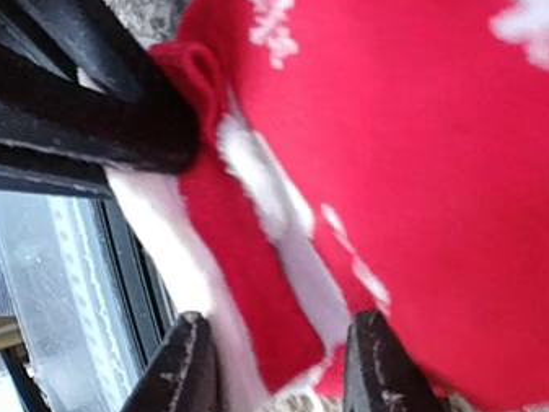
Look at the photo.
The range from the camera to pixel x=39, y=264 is 34.4 cm.
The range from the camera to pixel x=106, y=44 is 9.4 cm.
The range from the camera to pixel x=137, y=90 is 9.6 cm.
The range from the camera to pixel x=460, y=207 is 6.1 cm.
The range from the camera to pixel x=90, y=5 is 9.5 cm.
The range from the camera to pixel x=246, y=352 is 9.3 cm.
